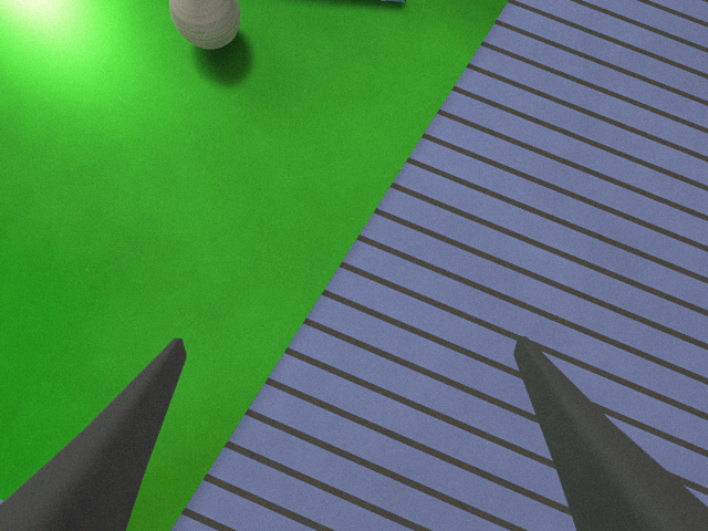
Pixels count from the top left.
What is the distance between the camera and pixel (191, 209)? ~29.7 cm
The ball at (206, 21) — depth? ~28.4 cm
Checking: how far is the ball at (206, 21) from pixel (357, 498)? ~31.6 cm
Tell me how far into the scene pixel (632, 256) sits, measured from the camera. ~30.3 cm
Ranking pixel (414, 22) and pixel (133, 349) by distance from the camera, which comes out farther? Pixel (414, 22)
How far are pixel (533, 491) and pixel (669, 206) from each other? ~21.7 cm
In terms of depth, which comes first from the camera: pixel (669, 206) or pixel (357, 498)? Pixel (357, 498)
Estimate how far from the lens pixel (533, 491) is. ~27.2 cm
